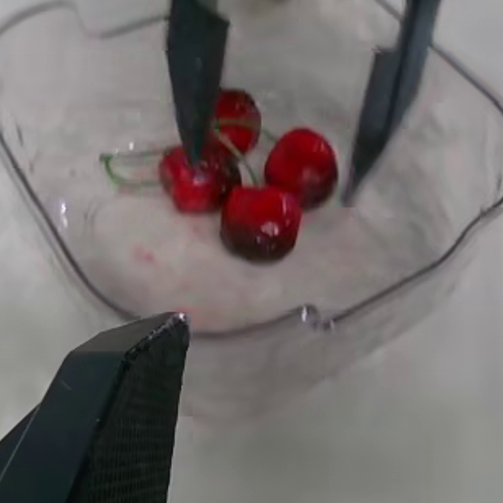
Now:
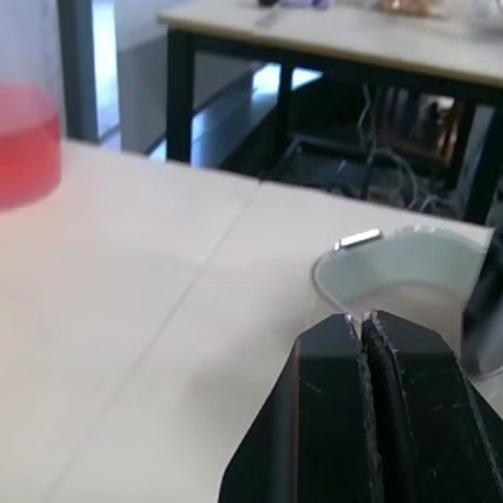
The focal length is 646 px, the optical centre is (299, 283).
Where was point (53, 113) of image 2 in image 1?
out of view
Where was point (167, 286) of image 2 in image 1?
out of view
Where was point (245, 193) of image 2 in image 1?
out of view
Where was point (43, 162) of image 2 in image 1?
out of view
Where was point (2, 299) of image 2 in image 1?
out of view
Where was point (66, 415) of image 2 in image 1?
out of view
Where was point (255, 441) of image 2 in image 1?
on the gripper
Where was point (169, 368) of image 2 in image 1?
out of view
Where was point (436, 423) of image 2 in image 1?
on the gripper
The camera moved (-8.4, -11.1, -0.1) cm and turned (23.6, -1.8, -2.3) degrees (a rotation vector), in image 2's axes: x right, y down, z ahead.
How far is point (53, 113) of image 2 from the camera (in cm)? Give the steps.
Match in image 1: out of view, so can't triangulate
Depth by eye ≈ 61.4 cm
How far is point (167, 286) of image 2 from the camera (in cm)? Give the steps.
Match in image 1: out of view, so can't triangulate
Depth by eye ≈ 51.9 cm
